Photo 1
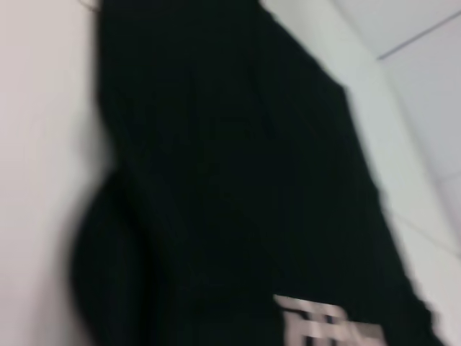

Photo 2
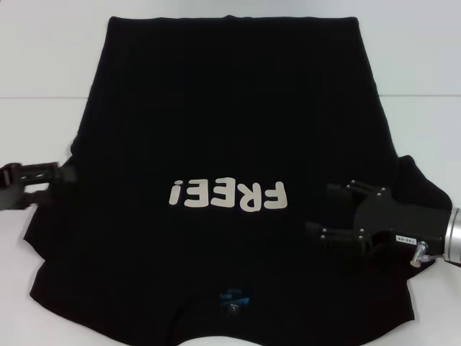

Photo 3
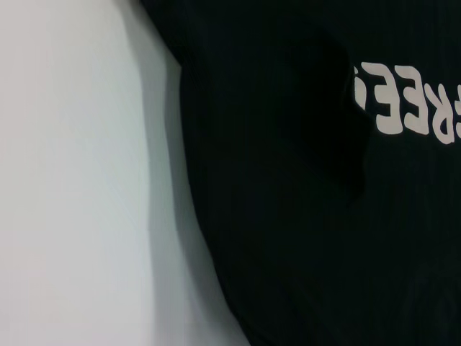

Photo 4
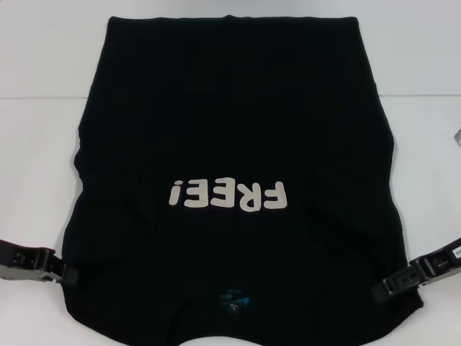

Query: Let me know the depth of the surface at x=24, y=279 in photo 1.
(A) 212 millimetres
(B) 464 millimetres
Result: A
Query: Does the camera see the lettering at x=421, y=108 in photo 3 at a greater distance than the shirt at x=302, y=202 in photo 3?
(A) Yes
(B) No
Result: A
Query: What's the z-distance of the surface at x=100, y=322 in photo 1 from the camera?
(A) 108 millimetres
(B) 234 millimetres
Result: B
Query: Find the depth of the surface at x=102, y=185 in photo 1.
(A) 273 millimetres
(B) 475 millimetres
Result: A
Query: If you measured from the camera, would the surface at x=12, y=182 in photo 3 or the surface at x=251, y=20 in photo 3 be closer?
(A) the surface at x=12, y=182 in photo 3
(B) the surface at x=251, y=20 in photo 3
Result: A
